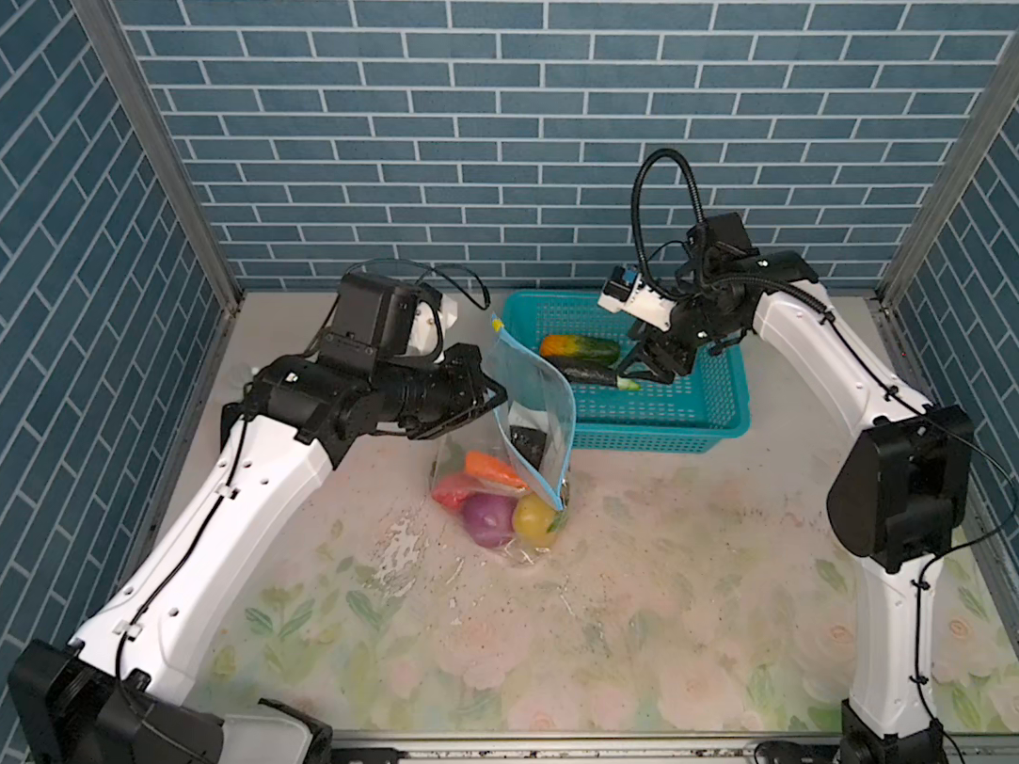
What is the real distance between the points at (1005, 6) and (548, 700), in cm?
104.3
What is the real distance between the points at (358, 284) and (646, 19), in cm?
58.3
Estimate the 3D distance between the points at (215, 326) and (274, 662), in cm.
64.0
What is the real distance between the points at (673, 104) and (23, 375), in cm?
87.9
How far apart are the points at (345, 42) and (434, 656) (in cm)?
79.5
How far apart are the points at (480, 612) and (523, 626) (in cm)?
5.7
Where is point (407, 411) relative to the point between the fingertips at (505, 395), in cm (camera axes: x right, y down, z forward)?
-8.2, 0.7, -12.4
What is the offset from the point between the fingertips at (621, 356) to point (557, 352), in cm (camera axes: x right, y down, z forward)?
-8.0, -0.6, 18.1
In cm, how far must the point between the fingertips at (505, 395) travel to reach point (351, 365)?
21.7
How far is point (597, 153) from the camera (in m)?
1.05
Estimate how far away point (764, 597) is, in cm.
89.8
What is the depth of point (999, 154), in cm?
98.8
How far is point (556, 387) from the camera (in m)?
0.78
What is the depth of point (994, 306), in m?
1.00
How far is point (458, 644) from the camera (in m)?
0.85
